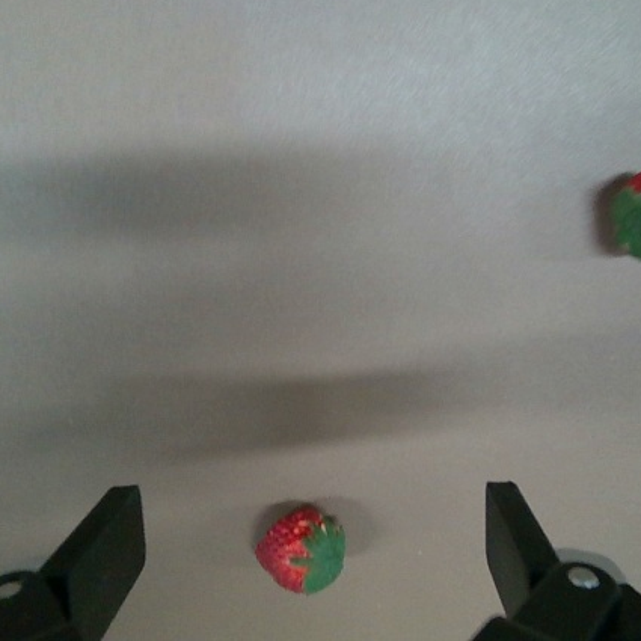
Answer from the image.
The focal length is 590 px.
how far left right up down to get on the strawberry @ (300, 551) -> left: 10 millimetres, down: 57 millimetres
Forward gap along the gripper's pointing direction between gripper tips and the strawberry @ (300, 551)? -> about 65 millimetres
